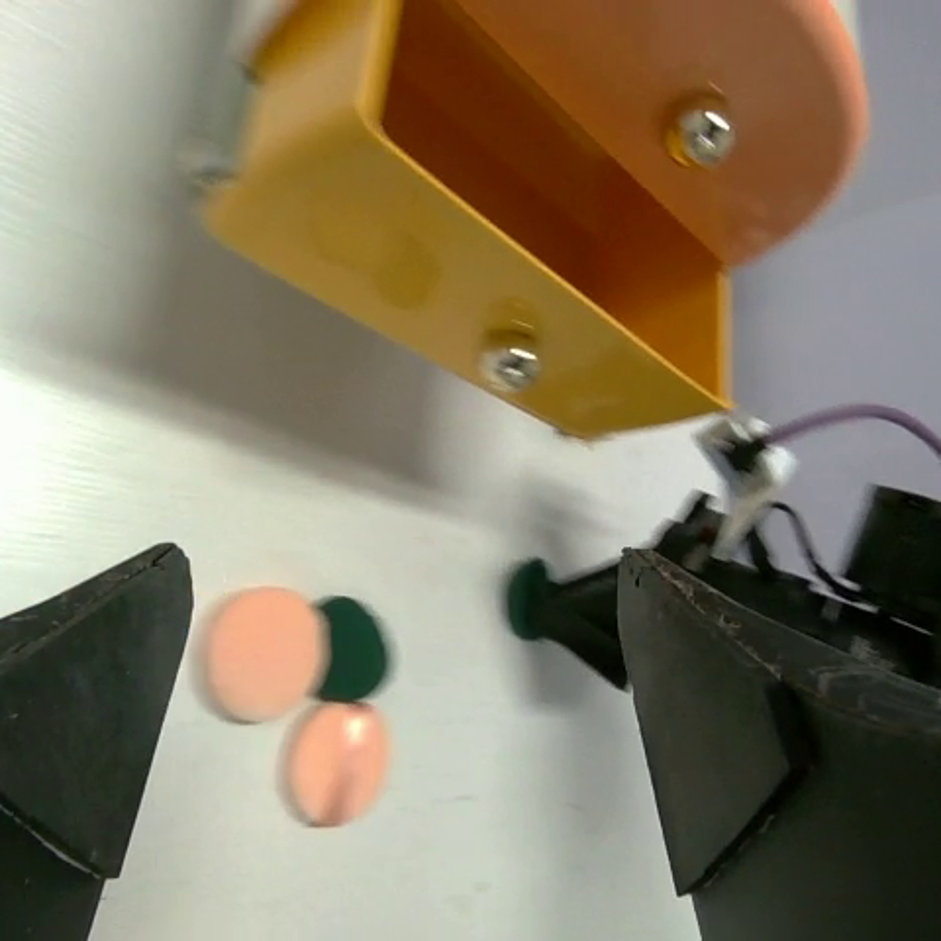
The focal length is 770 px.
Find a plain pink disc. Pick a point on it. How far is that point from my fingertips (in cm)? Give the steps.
Where the fingertips would meet: at (400, 564), depth ≈ 14.9 cm
Plain pink disc: at (267, 642), depth ≈ 34.5 cm
Forward = object depth − fingertip depth = 34.5 − 14.9 = 19.6 cm
Right of the fingertips ≈ -6.7 cm
Down from the fingertips ≈ 5.7 cm
Straight-line distance = √(forward² + right² + down²) = √(19.6² + (-6.7)² + 5.7²) = 21.5 cm
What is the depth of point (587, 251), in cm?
40.5
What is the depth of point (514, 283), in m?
0.253
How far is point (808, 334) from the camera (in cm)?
77.0
